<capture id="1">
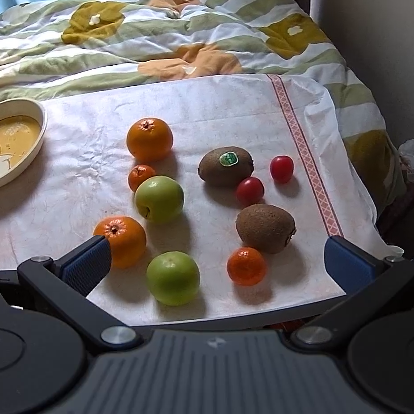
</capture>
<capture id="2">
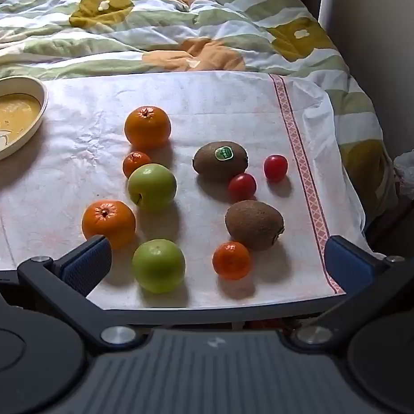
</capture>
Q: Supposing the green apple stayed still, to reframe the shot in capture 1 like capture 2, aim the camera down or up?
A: up
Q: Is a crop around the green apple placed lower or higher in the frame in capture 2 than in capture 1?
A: lower
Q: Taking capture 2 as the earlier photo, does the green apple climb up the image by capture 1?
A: yes
